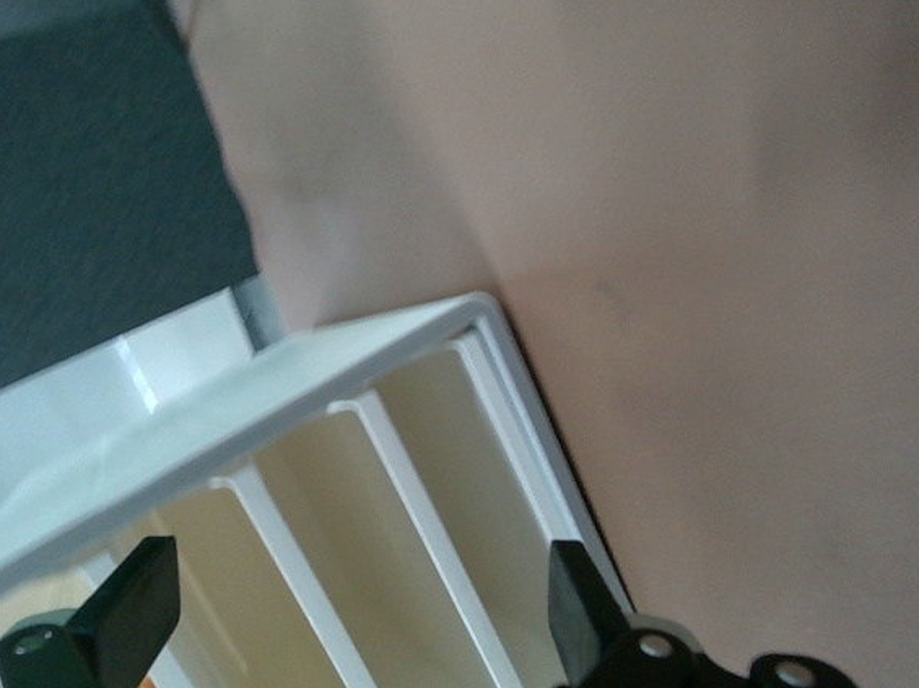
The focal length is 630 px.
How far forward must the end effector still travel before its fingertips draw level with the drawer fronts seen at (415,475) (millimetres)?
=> 147 mm
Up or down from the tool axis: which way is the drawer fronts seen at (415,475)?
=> Down
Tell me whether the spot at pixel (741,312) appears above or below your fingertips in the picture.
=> Above
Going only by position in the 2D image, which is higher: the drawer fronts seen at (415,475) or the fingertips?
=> The drawer fronts seen at (415,475)
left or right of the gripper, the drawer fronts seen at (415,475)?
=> Right
